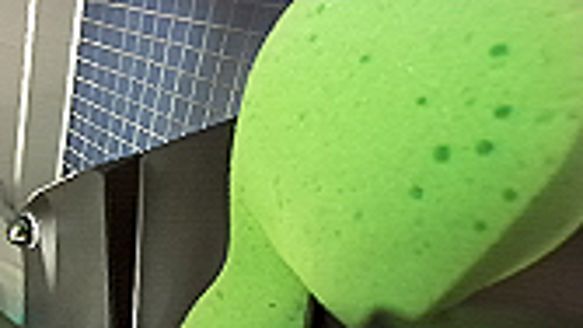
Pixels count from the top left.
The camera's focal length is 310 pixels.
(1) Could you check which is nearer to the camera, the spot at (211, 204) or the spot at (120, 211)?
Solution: spot at (211, 204)
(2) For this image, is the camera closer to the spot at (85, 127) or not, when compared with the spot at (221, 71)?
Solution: No.
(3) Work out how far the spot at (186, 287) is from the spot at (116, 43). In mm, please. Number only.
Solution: 669
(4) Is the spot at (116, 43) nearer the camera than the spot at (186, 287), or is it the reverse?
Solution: spot at (186, 287)
